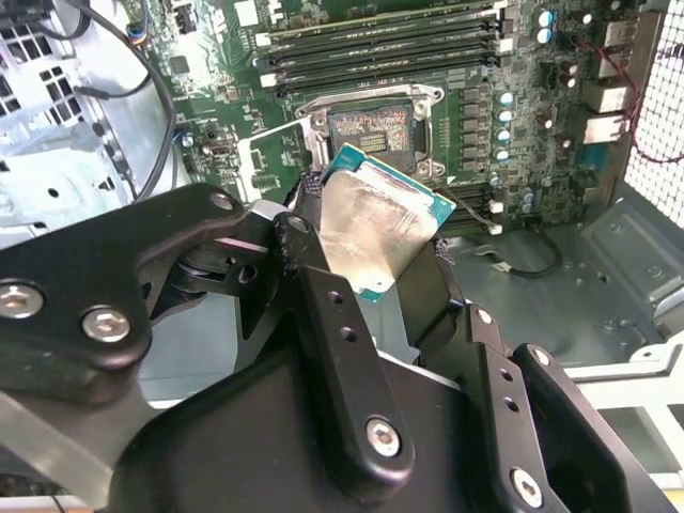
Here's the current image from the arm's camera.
| camera proximity the spot at column 160, row 81 vs the spot at column 401, row 205 | the spot at column 401, row 205 |
| nearer of the spot at column 390, row 39 and the spot at column 499, row 170 | the spot at column 390, row 39 |
| sensor-to-spot at column 329, row 82 distance | 28.2 cm |
| the spot at column 67, row 277 z distance from camera | 6.4 cm |
| the spot at column 160, row 81 distance from the spot at column 401, row 205 | 21.9 cm |
| the spot at column 516, row 152 depth (from camera) | 31.0 cm |
